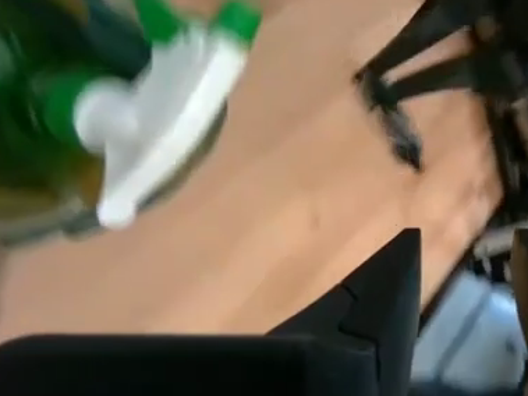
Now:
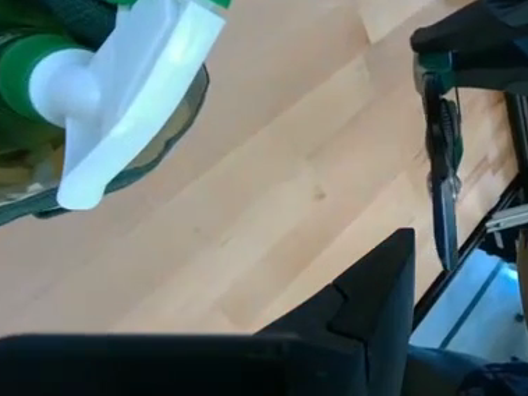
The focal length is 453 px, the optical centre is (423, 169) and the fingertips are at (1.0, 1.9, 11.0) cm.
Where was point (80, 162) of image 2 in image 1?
[119, 181]
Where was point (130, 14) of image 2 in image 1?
[165, 53]
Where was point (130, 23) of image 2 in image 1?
[166, 63]
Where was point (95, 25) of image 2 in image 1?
[132, 63]
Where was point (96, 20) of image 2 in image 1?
[133, 58]
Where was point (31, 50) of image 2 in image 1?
[76, 87]
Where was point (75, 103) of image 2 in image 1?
[115, 131]
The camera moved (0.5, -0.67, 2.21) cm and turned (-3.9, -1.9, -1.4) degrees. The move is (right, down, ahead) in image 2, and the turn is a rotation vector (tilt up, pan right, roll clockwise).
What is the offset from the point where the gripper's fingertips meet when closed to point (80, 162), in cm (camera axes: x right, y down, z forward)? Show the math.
Same point in image 1: (119, 181)
Lens distortion: small
With the camera's turn undone = (119, 181) rotated by (3.9, 1.9, 1.4) degrees = (140, 143)
Parallax in x = 140 - 80 = 60 px
Pixels from centre = 140 - 423 = -283 px
Depth = (focal length · move right - pixels from centre · move ahead) / parallax = (453 · 0.5 - (-283) · 2.21) / 60 = (226.5 - (-625.43)) / 60 = 851.93 / 60 = 14.2 cm
Right of the camera = (x - centre x) · depth / focal length = (80 - 423) · 14.2 / 453 = -10.8 cm
Down from the camera = (y - centre y) · depth / focal length = (162 - 169) · 14.2 / 453 = -0.2 cm
From the fingertips = (right, down, depth) - fingertips = (-10.8, -0.2, 14.2) - (1.0, 1.9, 11.0) = (-11.8, -2.1, 3.2) cm
Is that point where the fingertips would close? no
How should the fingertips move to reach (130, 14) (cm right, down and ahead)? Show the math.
Same point in image 1: (165, 53)
Lens distortion: small
With the camera's turn undone = (165, 53) rotated by (3.9, 1.9, 1.4) degrees = (183, 16)
Parallax in x = 183 - 130 = 53 px
Pixels from centre = 183 - 423 = -240 px
Depth = (focal length · move right - pixels from centre · move ahead) / parallax = (453 · 0.5 - (-240) · 2.21) / 53 = (226.5 - (-530.4)) / 53 = 756.9 / 53 = 14.3 cm
Right of the camera ≈ -9.4 cm
Down from the camera ≈ -4.9 cm
From the fingertips = (right, down, depth) - fingertips = (-9.4, -4.9, 14.3) - (1.0, 1.9, 11.0) = (-10.4, -6.8, 3.3) cm
Is that point where the fingertips would close? no
